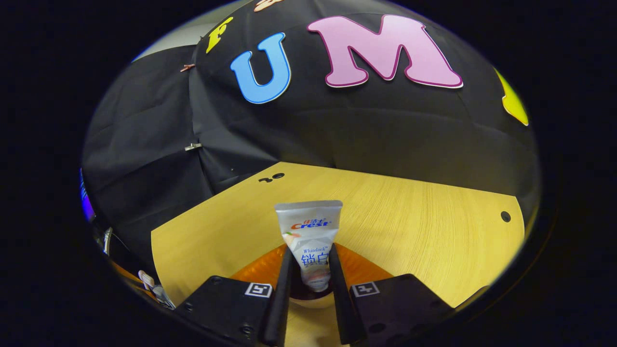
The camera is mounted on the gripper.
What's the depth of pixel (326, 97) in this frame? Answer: Looks like 39.8 centimetres.
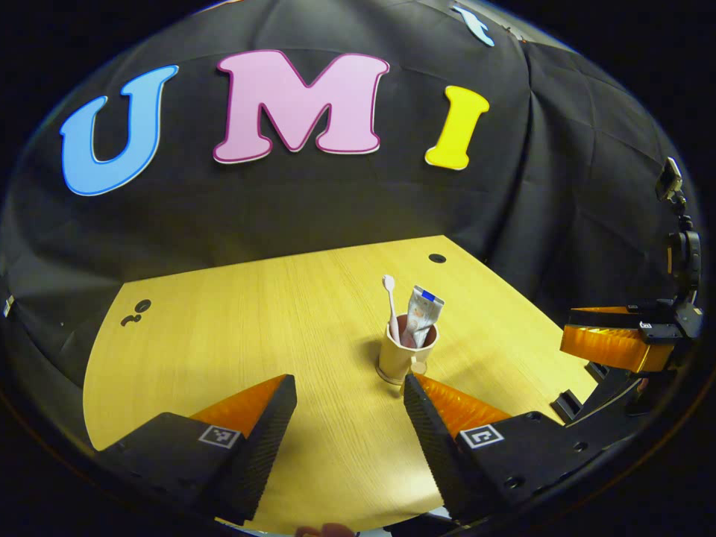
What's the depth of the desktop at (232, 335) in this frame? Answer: Looks like 39.9 centimetres.
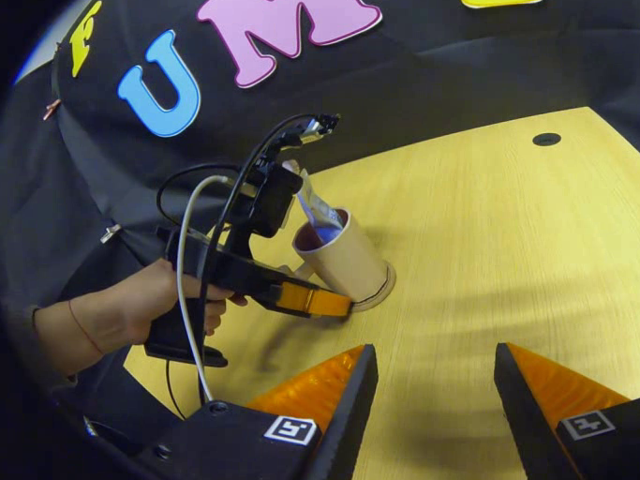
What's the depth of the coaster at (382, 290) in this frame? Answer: Looks like 34.1 centimetres.
